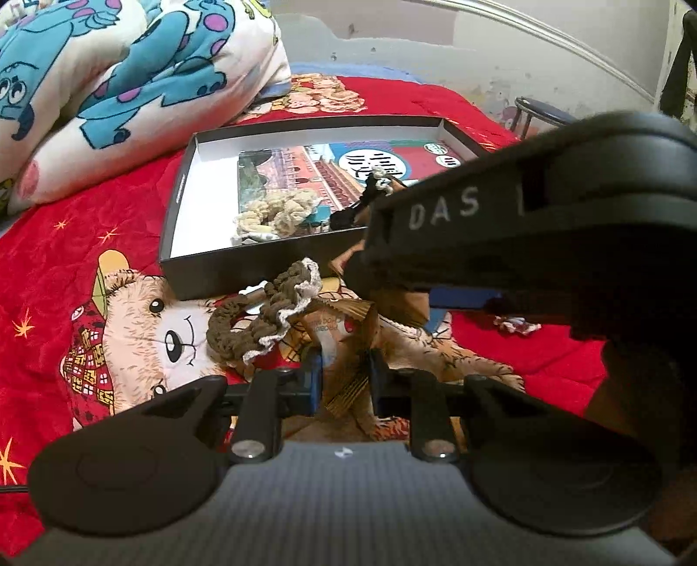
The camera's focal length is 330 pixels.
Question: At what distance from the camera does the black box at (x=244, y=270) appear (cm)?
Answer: around 20.7 centimeters

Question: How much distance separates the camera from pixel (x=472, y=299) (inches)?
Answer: around 5.8 inches

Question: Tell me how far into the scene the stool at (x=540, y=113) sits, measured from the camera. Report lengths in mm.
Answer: around 941 millimeters

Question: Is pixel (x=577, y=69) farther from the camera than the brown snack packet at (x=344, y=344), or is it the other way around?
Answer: pixel (x=577, y=69)

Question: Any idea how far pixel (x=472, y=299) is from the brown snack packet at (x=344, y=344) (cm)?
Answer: around 6.4 centimeters

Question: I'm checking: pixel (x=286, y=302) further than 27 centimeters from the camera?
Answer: nope

